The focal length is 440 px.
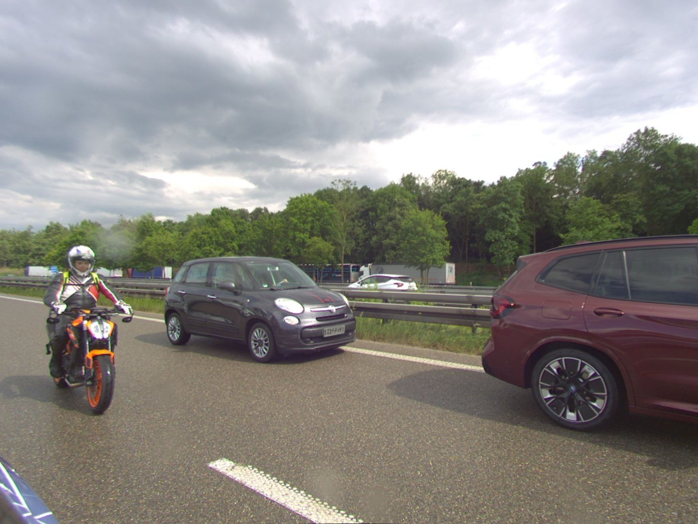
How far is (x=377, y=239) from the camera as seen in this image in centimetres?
7284

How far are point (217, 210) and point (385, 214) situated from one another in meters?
28.0

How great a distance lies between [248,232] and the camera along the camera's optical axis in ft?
202

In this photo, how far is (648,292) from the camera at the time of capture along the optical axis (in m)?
3.63

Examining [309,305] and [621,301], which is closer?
[621,301]

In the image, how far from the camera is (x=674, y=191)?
53052mm

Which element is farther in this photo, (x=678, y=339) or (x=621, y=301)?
(x=621, y=301)

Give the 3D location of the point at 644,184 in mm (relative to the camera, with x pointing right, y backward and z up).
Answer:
(44033, -64478, 11172)

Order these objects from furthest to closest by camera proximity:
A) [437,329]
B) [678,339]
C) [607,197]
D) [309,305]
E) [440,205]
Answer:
[440,205] > [607,197] > [437,329] > [309,305] > [678,339]

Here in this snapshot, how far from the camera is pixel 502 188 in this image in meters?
63.3

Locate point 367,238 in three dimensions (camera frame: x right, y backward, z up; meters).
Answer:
(3.27, -77.58, 4.12)

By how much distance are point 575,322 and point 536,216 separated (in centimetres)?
7217

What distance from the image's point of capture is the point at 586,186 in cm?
7406

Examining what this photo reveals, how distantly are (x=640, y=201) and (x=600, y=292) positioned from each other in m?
76.5

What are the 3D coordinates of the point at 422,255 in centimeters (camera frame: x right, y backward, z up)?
(731, -4378, 60)

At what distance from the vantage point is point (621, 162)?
65.1 m

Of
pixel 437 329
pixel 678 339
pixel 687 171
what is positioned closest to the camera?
pixel 678 339

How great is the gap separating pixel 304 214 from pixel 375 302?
46.9 m

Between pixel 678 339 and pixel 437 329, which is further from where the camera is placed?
pixel 437 329

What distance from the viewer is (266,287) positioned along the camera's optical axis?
26.9ft

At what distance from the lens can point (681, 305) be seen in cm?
335

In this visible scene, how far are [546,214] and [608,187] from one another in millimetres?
16087

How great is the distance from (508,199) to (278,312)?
61.2 m
